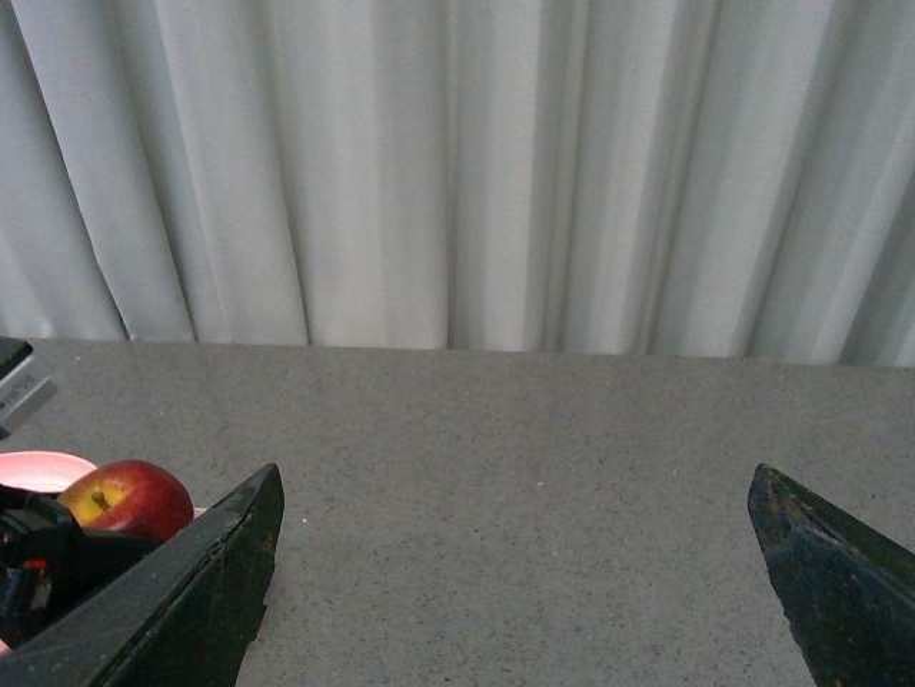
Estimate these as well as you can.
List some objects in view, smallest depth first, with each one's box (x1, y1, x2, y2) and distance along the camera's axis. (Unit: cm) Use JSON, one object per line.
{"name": "pink plate", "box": [0, 451, 96, 492], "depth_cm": 47.9}
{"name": "white curtain", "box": [0, 0, 915, 365], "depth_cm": 63.6}

